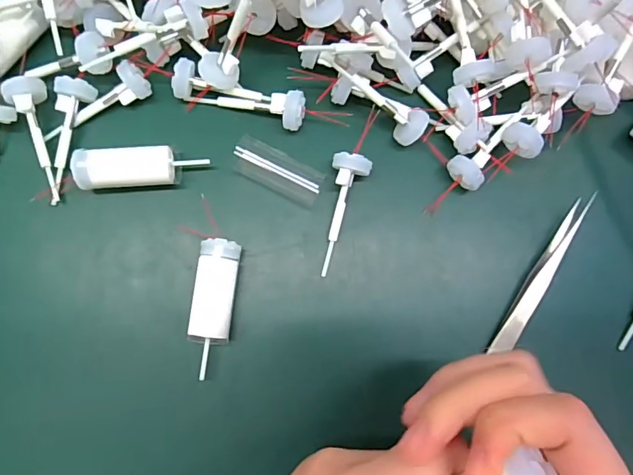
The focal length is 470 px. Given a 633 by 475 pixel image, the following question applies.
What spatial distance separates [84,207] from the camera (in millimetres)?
260

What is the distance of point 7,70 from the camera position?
252 millimetres

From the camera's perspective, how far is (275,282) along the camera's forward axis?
25.5 cm

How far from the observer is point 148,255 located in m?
0.26

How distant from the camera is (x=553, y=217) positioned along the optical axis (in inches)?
10.52

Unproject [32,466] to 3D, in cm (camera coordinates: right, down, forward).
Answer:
(-14.6, 11.7, 24.3)

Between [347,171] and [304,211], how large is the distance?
1.30 inches

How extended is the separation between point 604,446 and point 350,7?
0.21 meters

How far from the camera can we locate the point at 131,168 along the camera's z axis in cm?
24.4

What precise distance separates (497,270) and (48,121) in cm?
26.1

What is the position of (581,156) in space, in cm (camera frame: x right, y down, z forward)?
(15.7, -4.8, 28.0)

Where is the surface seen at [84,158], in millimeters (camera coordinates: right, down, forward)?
(-119, -41, 242)

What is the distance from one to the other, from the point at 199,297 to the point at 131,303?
45 millimetres

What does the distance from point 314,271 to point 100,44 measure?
0.17m

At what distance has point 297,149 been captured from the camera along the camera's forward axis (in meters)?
0.27

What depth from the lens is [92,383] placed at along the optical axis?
0.829ft

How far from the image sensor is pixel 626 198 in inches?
10.69

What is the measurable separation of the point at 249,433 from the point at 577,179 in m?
0.23
